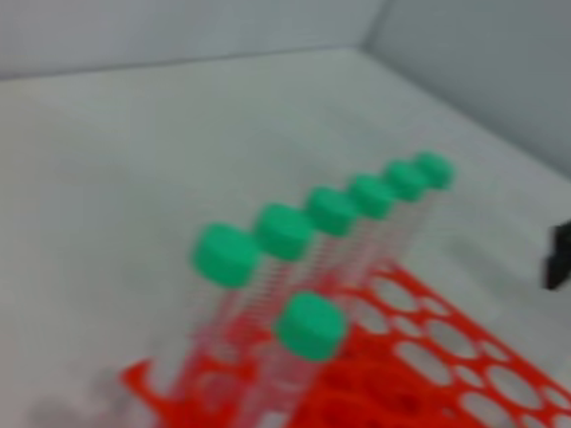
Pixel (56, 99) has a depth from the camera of 53.4 cm.
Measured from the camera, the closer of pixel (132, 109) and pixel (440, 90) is pixel (132, 109).
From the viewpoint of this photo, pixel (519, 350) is 53.5 cm away.
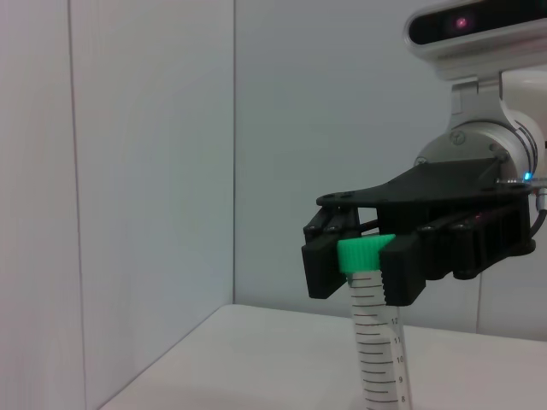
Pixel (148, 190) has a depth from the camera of 59.6 cm.
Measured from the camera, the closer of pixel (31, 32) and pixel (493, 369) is pixel (31, 32).
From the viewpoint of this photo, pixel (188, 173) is 68.9 cm away.
